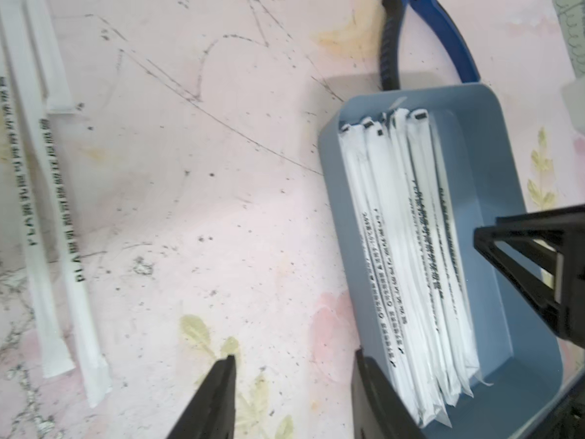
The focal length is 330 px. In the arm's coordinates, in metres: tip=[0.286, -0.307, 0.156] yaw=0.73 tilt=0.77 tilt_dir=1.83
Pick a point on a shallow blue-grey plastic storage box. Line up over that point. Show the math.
Shallow blue-grey plastic storage box: pixel (518, 351)
Going straight down, the gripper lands at: (212, 315)
Error right in the picture: about 0.296 m
Error up in the picture: about -0.049 m
Picture right, in the arm's axes = (cos(yaw), sin(yaw)) = (cos(0.73), sin(0.73)) = (0.745, 0.667)
Picture up, in the arm's axes = (-sin(yaw), cos(yaw)) = (-0.667, 0.745)
Move = error right * picture right + error up * picture up = 0.296 * (0.745, 0.667) + (-0.049) * (-0.667, 0.745) = (0.253, 0.161) m
Target = tip + move = (0.286, -0.307) + (0.253, 0.161) = (0.539, -0.146) m
Length of the move = sqrt(0.253^2 + 0.161^2) = 0.300 m
Lined up to begin with (within 0.02 m)? 0.300 >= 0.02, so no
